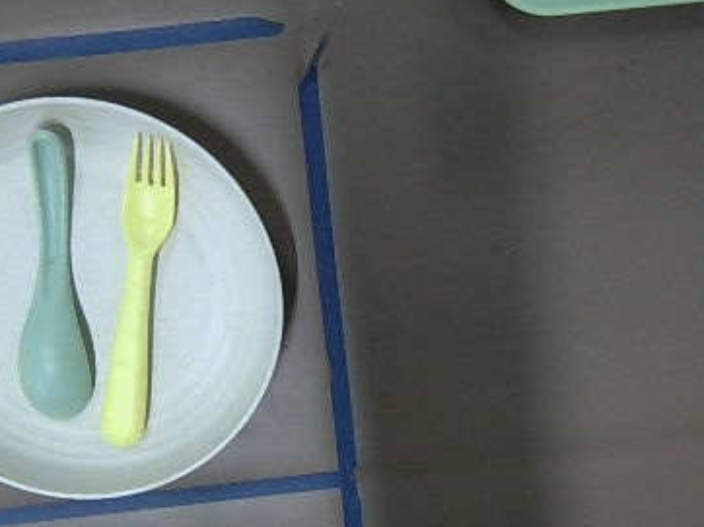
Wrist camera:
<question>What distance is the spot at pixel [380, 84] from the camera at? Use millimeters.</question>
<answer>447 millimeters</answer>
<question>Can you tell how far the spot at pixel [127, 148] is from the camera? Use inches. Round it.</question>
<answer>18 inches</answer>
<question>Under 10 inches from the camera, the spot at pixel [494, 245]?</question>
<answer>no</answer>
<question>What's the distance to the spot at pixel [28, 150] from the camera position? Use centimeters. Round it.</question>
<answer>44 centimeters</answer>
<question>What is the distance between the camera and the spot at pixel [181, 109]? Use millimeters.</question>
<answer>449 millimeters</answer>
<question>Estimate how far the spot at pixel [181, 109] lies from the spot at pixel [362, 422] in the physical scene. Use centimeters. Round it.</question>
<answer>19 centimeters</answer>
